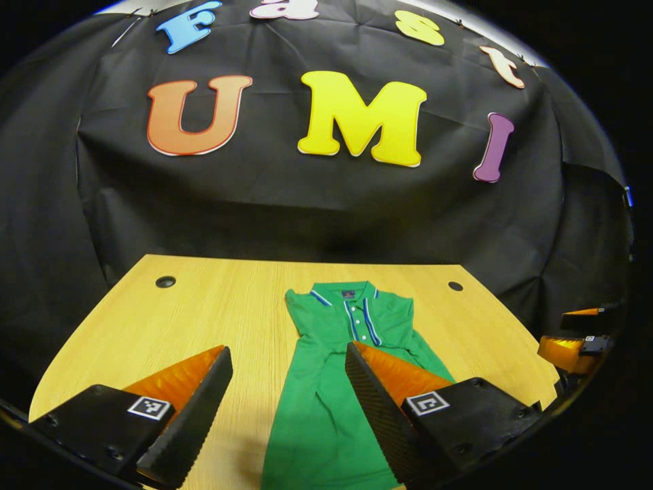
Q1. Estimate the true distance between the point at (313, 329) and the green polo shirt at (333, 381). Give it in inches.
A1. Close to 4.0 inches.

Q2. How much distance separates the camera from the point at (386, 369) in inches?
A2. It's roughly 4.0 inches from the lens.

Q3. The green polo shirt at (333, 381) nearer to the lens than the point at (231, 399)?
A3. No

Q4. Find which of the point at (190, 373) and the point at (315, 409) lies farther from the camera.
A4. The point at (315, 409) is further away.

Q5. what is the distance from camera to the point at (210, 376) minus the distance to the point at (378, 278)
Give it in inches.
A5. Around -16.8 inches, I think.

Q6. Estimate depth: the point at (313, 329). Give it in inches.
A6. Depth: 12.5 inches.

